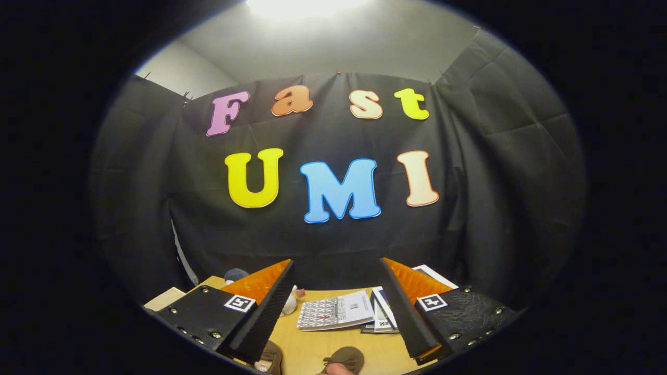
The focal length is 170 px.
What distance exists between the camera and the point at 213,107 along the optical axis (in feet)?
2.671

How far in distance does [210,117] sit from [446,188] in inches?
61.60

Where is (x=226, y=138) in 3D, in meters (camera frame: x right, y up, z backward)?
(-0.662, 0.382, -0.810)

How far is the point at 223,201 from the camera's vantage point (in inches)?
30.58

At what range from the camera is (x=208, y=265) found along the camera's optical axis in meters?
0.723

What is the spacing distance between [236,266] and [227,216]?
319 mm

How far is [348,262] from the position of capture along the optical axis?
757 millimetres

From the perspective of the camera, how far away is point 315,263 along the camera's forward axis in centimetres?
75.2

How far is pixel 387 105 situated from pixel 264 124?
2.352ft

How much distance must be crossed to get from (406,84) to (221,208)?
4.794 ft

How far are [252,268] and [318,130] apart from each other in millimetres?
892

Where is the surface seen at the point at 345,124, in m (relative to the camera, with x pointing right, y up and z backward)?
(0.036, 0.421, -0.828)

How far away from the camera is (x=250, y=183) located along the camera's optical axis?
2.623 feet

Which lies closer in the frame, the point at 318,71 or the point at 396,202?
the point at 396,202

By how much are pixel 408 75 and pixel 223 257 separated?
6.208 feet

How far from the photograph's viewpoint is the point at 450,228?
760mm

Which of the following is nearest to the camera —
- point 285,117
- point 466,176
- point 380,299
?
point 380,299

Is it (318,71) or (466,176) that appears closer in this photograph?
(466,176)

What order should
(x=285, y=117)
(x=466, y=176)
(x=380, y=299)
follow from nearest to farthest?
1. (x=380, y=299)
2. (x=466, y=176)
3. (x=285, y=117)

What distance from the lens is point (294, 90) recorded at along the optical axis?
85.4cm

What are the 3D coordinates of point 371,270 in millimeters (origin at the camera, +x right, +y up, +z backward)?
(164, -427, -754)

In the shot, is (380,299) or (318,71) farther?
(318,71)

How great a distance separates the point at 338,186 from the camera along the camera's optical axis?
2.615 ft
